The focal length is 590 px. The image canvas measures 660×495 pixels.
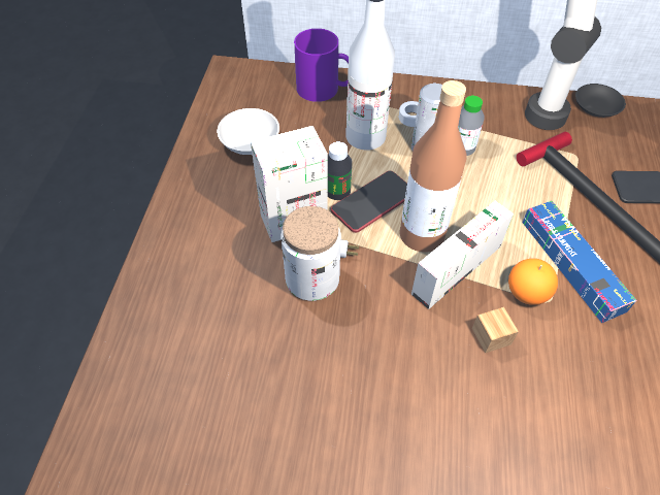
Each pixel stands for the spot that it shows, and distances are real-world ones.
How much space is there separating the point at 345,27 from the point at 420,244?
776 millimetres

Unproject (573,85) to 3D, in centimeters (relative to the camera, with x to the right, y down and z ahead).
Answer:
(62.9, -41.9, 152.3)

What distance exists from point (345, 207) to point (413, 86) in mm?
362

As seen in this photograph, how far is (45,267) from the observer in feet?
6.735

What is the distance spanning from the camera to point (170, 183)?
1050 millimetres

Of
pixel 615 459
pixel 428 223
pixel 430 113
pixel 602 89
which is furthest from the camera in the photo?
pixel 602 89

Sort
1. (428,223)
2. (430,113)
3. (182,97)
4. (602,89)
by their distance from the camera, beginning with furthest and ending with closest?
(182,97) > (602,89) > (430,113) > (428,223)

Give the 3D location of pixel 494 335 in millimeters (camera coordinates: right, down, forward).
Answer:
(231, 124, 828)

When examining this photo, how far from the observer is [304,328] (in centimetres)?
88.1

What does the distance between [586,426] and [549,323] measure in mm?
158

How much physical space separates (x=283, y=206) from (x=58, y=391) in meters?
1.258

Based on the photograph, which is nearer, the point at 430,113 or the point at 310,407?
the point at 310,407

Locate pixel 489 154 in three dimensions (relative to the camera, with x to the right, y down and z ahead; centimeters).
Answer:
(29.5, -17.3, 109.4)

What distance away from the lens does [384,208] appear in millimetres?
1005

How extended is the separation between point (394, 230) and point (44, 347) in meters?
1.390

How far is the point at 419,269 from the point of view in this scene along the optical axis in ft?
2.797

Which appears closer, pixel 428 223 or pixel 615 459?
pixel 615 459

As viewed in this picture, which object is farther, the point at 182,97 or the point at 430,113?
the point at 182,97

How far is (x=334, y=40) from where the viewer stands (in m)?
1.137

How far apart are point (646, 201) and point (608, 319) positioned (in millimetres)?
265

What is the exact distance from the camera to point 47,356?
6.089 ft

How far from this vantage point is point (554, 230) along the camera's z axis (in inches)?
37.12

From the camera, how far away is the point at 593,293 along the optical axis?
0.881 metres
